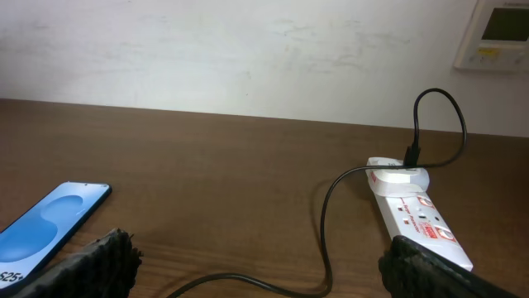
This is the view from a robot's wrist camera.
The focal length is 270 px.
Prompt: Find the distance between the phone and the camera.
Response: 29.1cm

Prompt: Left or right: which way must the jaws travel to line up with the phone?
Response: Left

